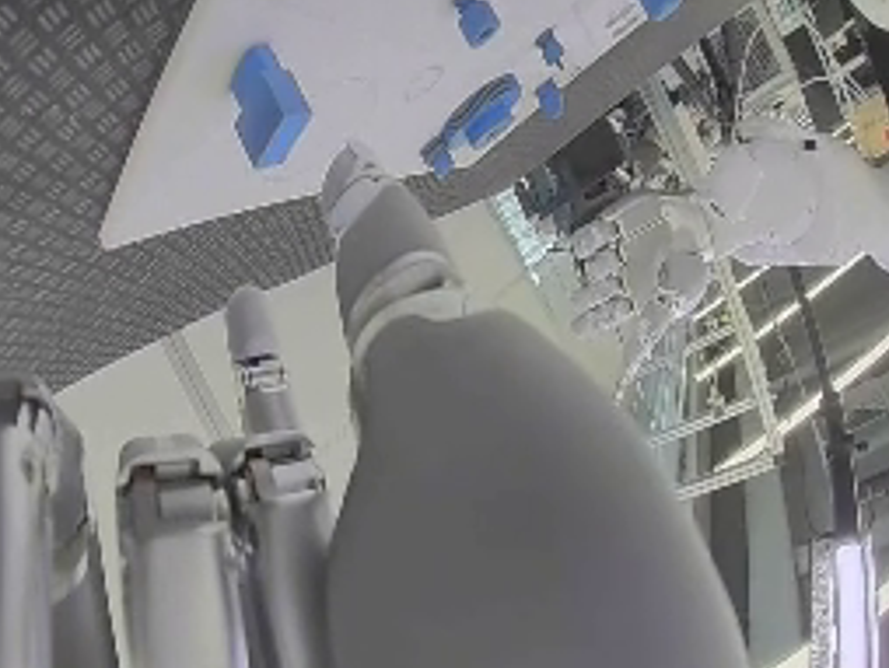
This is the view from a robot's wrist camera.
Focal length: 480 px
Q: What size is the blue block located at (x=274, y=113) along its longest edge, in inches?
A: 1.1 inches
